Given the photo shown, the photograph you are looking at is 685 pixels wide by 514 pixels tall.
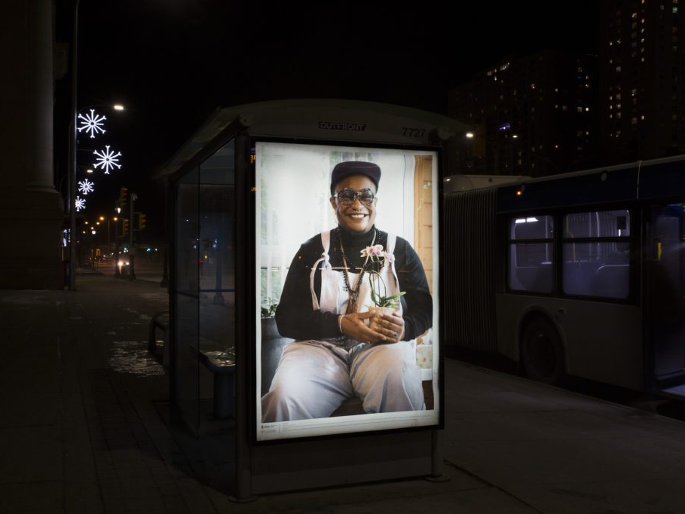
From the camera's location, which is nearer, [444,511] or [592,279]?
[444,511]

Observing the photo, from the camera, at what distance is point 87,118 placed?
31.7 meters

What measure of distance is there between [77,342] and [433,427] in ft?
31.6

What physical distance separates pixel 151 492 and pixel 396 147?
2.98 meters

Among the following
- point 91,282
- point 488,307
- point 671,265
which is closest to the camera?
point 671,265

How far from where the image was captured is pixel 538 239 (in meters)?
9.81

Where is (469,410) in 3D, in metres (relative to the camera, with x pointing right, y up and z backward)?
(1.40, -1.68, -7.58)

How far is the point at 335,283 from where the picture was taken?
471cm

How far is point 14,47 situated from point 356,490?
102 ft

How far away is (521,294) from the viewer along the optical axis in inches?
397

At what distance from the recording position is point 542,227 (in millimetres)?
9721

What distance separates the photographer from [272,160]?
458 cm

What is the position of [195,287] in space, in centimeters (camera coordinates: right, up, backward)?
(-132, -27, -622)

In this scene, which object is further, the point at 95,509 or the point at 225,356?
the point at 225,356

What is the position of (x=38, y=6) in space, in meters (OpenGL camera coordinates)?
(-13.56, 11.16, -30.89)

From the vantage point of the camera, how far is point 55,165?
6582 cm

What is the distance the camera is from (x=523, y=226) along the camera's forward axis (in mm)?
10151

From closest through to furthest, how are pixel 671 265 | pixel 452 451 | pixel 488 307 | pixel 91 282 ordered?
pixel 452 451 < pixel 671 265 < pixel 488 307 < pixel 91 282

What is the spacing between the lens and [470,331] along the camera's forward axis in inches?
443

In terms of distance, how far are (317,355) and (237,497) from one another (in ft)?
3.56

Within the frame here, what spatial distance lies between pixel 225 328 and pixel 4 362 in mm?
4892

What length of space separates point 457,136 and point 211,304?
2.97m
